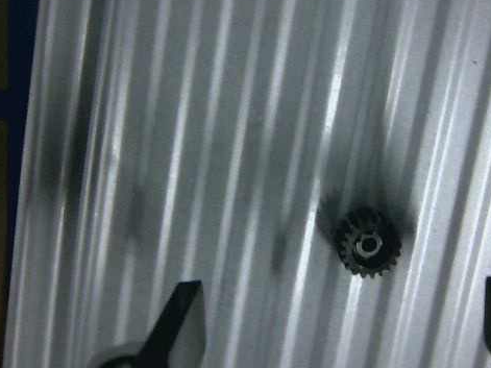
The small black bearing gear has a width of 0.02 meters.
